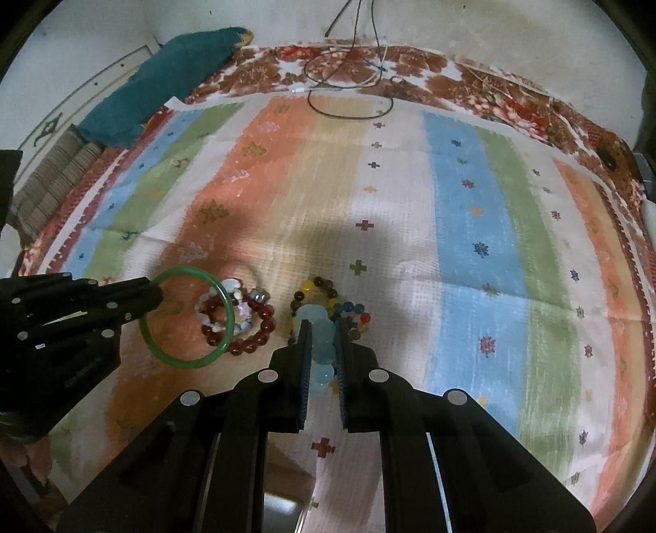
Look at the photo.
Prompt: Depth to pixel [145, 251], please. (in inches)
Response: Estimated at 10.6 inches.

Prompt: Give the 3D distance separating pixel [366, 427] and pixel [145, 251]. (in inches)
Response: My estimate is 13.0 inches.

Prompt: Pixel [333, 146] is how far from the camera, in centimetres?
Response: Around 35.2 centimetres.

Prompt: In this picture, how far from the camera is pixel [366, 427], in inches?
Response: 2.6 inches or so.

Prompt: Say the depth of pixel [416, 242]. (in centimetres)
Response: 26.1 centimetres.

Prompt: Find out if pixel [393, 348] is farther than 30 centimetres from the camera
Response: No.

